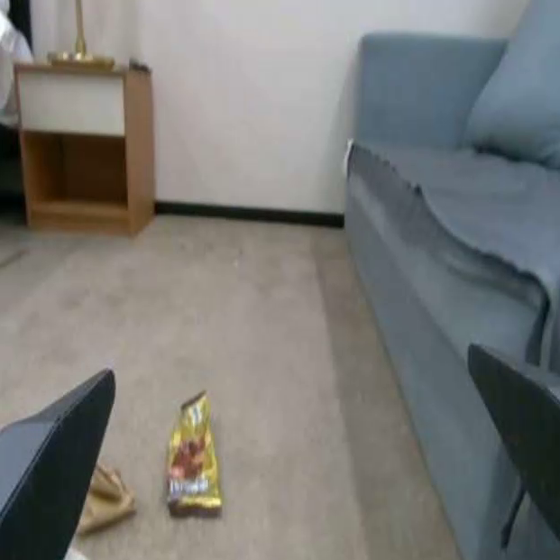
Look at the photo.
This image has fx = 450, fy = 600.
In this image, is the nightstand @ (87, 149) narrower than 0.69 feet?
No.

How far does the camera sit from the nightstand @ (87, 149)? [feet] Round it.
~6 feet.

